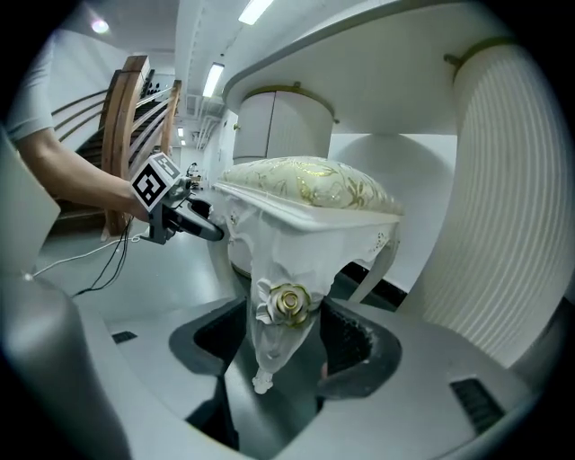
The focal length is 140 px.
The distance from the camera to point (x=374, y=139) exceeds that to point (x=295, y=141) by 14 cm.
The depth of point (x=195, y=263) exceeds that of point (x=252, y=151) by 18 cm.
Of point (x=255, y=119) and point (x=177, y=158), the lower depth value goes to point (x=255, y=119).
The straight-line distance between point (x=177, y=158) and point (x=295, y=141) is 774 cm.
